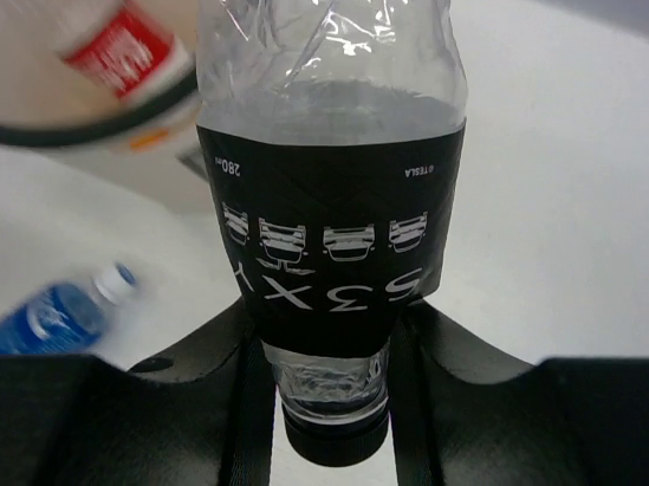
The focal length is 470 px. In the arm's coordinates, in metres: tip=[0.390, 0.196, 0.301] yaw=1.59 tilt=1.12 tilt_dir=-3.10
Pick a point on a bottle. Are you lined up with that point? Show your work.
Bottle: at (64, 317)
Where the gripper would land if lowered straight down: (333, 265)
Offset right in the image ≈ -0.224 m
Offset up in the image ≈ -0.015 m
Image right, in the arm's axes = (cos(yaw), sin(yaw)) = (cos(1.59), sin(1.59)) = (-0.019, 1.000)
Image up, in the arm's axes = (-sin(yaw), cos(yaw)) = (-1.000, -0.019)
Move = offset right · image right + offset up · image up = -0.224 · (-0.019, 1.000) + (-0.015) · (-1.000, -0.019) = (0.019, -0.224) m
New position = tip + move = (0.390, 0.196) + (0.019, -0.224) = (0.409, -0.028) m
Distance to move = √(0.019² + (-0.224)²) = 0.225 m
Lined up (within 0.02 m)? 0.225 ≥ 0.02, so no
